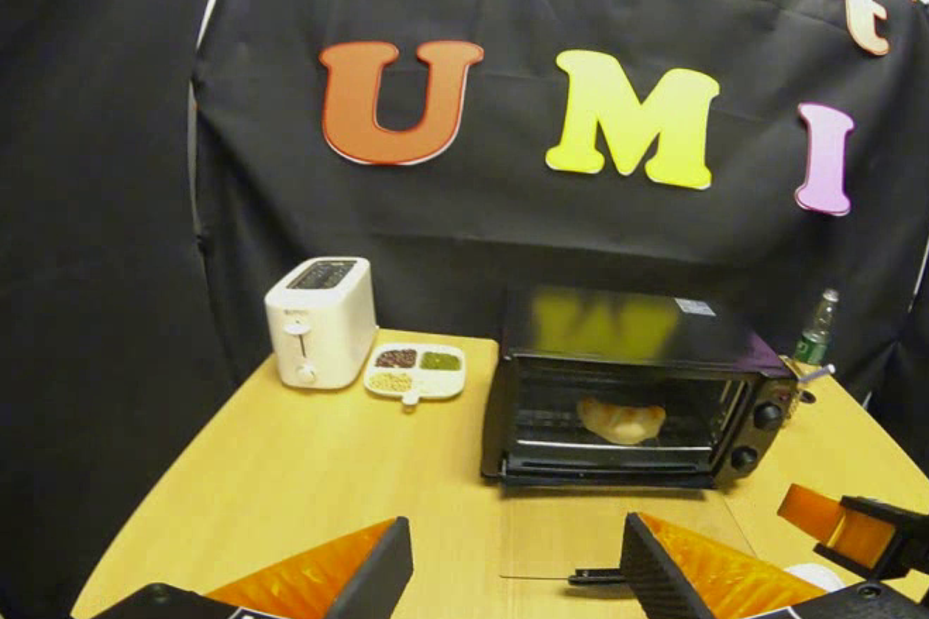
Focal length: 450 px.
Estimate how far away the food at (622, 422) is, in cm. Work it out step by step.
Actual size ≈ 9.1 cm
Edge pixels: (580, 417), (660, 427)
Size in the image = sqrt((660 - 580)^2 + (427 - 417)^2) = 81 px
Distance = focal length * actual size / size in the image = 450 * 9.1 / 81 = 50.6 cm
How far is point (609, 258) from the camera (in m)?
0.846
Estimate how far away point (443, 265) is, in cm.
83.3
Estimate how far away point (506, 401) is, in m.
0.428
